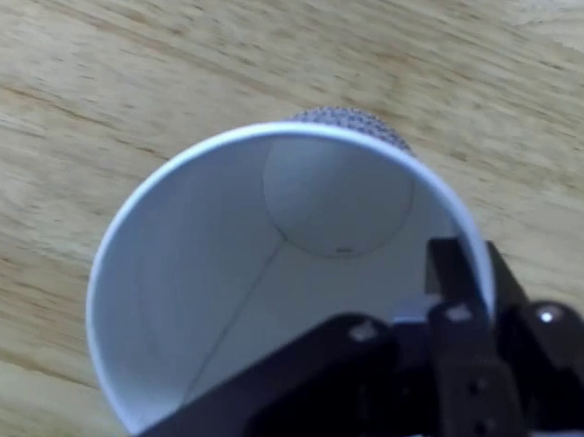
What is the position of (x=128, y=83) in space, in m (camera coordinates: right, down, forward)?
(-0.063, -0.053, 0.269)

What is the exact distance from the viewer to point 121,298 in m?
0.164

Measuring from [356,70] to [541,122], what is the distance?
0.258 ft

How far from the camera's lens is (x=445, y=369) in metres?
0.101

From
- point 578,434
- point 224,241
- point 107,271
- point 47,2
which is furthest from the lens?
point 47,2

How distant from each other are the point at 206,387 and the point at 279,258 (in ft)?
0.262

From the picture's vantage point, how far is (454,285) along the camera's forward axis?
13.9 cm

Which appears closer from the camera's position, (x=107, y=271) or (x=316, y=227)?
(x=107, y=271)

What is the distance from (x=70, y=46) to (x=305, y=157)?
9.9 centimetres

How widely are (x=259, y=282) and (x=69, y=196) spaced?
9.4cm

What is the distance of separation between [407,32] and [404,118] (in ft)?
0.111

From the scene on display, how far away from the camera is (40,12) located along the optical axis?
0.863 ft

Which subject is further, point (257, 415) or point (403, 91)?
point (403, 91)

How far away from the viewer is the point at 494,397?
94 mm

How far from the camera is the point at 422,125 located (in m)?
0.272

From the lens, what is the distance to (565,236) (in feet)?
0.927

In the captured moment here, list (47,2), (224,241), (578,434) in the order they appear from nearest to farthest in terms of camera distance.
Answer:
(578,434) → (224,241) → (47,2)

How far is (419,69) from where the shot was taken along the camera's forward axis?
266mm

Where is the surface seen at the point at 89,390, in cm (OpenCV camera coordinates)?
(-8.6, 7.4, 30.1)

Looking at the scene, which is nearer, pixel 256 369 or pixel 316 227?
pixel 256 369

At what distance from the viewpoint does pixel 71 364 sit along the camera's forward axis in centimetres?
29.8

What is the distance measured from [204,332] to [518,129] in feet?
0.505

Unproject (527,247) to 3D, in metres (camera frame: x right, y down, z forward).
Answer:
(0.100, 0.012, 0.284)
